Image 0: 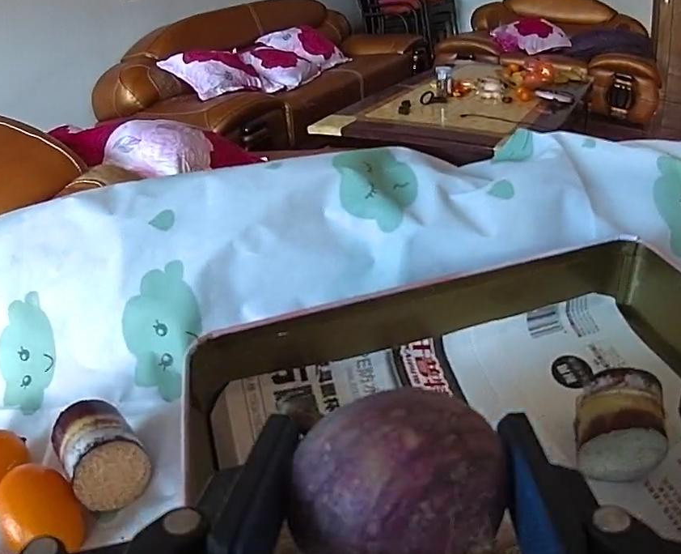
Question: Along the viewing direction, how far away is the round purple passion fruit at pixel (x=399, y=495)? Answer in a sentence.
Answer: It's about 0.08 m away.

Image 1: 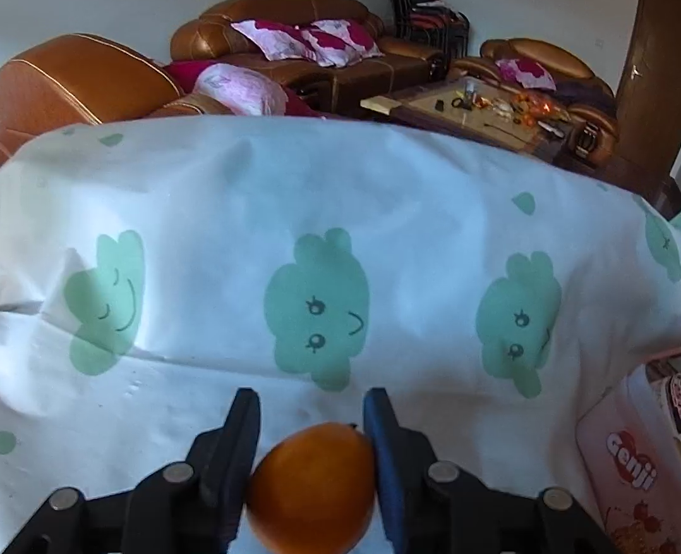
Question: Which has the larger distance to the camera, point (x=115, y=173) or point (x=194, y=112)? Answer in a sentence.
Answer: I'd go with point (x=194, y=112).

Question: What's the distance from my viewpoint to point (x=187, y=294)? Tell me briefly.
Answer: Looks like 0.15 m.

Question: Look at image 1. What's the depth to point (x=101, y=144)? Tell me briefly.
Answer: Looks like 0.17 m.

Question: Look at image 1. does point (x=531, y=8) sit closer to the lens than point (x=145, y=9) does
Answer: No

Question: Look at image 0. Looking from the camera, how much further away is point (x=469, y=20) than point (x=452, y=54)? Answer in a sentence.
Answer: Point (x=469, y=20) sits 0.67 m further back.

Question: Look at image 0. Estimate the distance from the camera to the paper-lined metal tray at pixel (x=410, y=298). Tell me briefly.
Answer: Close to 0.19 m.

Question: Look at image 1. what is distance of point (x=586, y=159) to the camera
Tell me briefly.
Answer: About 2.62 m from the camera.

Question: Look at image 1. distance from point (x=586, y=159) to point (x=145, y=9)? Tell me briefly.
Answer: Around 3.34 m.

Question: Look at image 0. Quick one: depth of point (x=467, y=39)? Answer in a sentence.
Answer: Its depth is about 3.16 m.

